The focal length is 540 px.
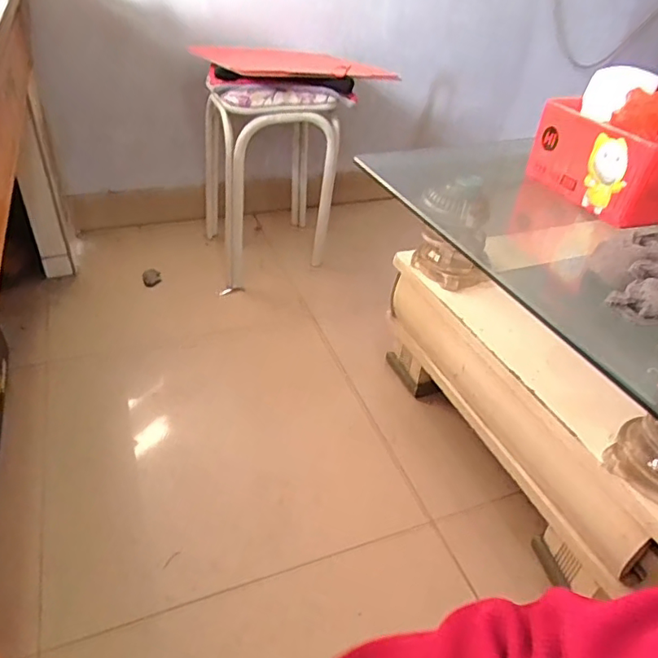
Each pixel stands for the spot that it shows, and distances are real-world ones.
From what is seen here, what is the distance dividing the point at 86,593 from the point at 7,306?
0.68m

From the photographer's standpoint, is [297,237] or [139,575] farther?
[297,237]

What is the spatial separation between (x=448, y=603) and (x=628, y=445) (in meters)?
0.34

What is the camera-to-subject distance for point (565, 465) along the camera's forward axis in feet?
2.40

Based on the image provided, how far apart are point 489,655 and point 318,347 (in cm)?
94.6

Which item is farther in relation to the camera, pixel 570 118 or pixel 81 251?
pixel 81 251

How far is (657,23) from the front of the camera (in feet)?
6.38

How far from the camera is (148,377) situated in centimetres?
116.6

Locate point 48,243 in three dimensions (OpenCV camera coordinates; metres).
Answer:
(-0.665, -0.202, 1.276)

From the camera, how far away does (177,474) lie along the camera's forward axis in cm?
89.8

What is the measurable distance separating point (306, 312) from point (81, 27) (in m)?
0.82

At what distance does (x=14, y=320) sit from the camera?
1.15m

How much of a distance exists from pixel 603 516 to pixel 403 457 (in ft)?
1.29

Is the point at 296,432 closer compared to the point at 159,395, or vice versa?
the point at 296,432

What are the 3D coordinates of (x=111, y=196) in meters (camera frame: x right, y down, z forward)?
(-0.586, -0.357, 1.454)

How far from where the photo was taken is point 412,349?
1053mm

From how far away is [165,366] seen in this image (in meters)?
1.19

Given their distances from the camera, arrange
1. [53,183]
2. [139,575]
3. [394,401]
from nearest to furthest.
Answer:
[139,575], [394,401], [53,183]

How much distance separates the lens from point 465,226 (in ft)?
3.02

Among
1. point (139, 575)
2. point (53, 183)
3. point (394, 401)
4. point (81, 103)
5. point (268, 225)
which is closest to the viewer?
point (139, 575)

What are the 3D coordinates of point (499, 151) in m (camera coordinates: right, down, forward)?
(0.361, -0.376, 1.139)

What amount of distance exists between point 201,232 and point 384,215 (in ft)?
1.74

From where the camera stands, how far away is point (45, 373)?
3.620 feet
